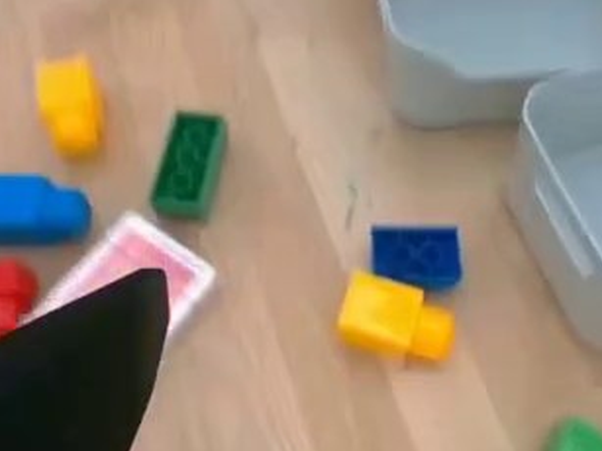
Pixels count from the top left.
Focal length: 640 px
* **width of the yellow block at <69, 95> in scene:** 3.8 centimetres.
